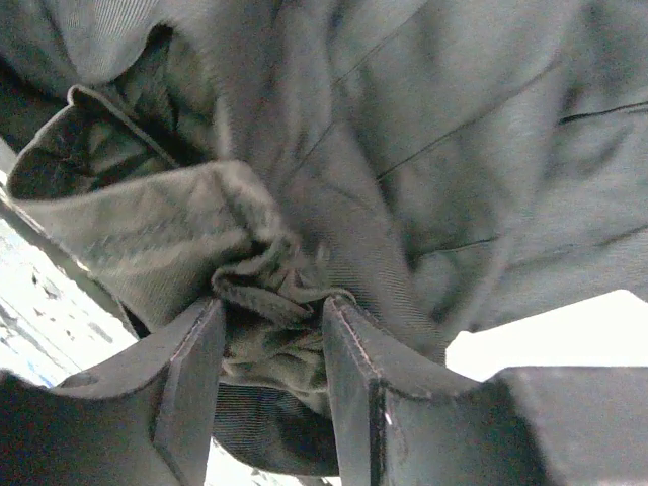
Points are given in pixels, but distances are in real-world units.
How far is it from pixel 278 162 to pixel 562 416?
0.14 m

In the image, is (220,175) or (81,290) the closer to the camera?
(220,175)

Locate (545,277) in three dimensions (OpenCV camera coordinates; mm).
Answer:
(93, 15, 194)

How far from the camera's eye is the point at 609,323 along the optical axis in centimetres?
20.6

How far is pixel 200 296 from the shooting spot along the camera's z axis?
133mm

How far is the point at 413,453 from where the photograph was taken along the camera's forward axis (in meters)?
0.06

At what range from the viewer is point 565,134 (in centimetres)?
17.4

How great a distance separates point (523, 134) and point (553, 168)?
21 mm

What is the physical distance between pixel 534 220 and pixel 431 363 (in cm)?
11.8

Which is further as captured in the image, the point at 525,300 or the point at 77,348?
the point at 77,348

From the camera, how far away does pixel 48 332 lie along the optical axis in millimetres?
230

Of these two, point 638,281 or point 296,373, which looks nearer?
point 296,373

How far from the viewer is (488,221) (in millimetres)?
179

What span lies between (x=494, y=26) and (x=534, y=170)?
2.13 inches

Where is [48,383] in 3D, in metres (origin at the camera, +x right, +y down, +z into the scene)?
(-0.158, 0.081, 0.234)

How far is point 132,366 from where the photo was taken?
0.08 m

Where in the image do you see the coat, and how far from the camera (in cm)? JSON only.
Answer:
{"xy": [271, 304], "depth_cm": 13.4}

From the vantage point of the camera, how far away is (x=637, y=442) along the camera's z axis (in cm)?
3.2
